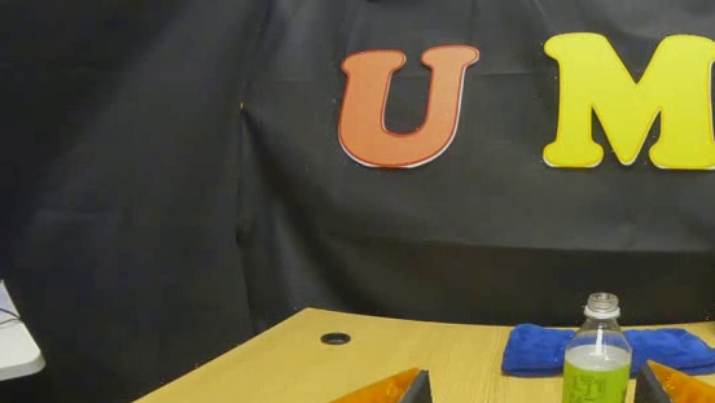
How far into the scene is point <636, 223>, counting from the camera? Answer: 558 millimetres
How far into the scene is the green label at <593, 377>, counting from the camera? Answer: 261 millimetres
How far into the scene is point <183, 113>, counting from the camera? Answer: 843 millimetres
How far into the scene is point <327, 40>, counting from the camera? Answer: 891 millimetres
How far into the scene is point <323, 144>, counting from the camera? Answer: 863 millimetres
